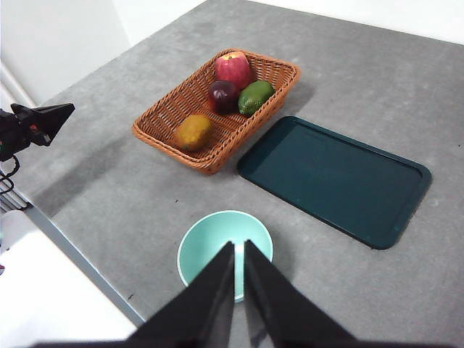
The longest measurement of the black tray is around 26.7cm.
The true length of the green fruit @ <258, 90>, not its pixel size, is 7.4cm.
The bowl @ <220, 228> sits 44.7cm from the camera.
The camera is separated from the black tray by 48.7cm.
